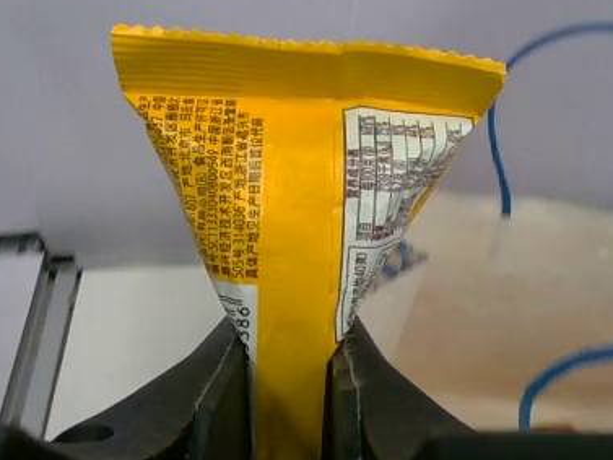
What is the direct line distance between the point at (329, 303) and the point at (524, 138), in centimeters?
55.6 cm
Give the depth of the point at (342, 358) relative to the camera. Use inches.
4.3 in
